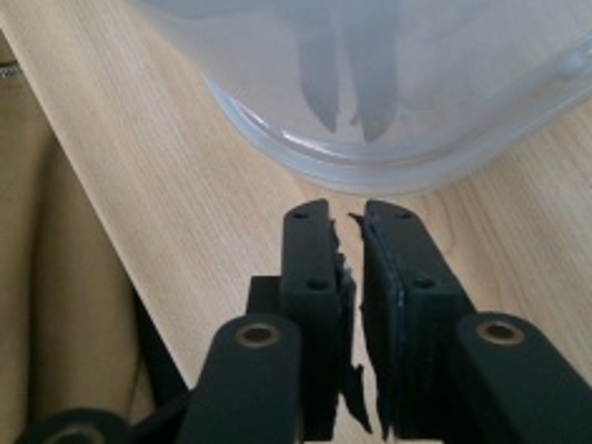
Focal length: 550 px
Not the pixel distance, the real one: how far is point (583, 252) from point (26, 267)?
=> About 241 millimeters
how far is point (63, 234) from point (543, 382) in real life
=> About 258 millimeters
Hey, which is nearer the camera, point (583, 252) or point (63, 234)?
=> Point (583, 252)
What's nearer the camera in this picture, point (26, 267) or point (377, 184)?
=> Point (377, 184)
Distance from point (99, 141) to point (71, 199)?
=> About 56 millimeters
